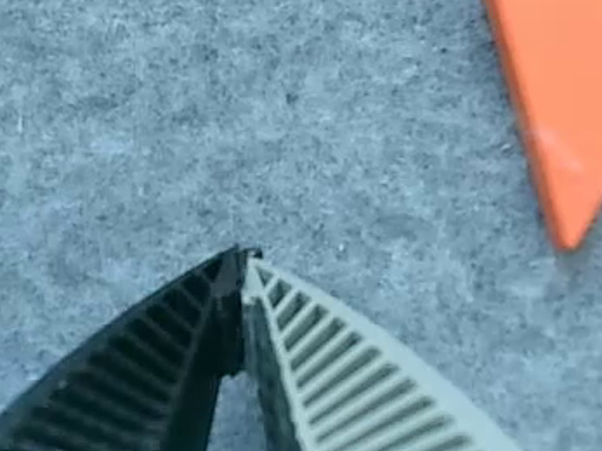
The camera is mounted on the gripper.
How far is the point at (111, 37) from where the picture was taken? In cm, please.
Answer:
~13.3 cm.
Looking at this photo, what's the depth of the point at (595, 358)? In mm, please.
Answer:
~127 mm.
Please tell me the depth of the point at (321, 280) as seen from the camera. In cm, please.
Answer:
~13.0 cm.
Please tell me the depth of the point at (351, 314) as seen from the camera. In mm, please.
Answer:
~108 mm.
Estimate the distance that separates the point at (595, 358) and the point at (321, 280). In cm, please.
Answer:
~4.4 cm.
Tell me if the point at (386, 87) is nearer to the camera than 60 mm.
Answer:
No.
